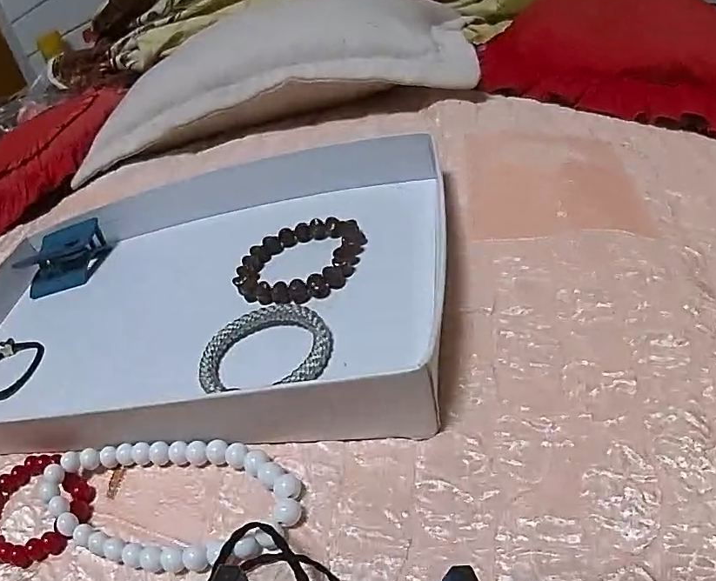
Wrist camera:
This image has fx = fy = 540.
white tray visible: yes
real distance the spot at pixel 106,241 to the blue clip @ 67,252 (meters): 0.042
grey pillow position in the image: 287,63
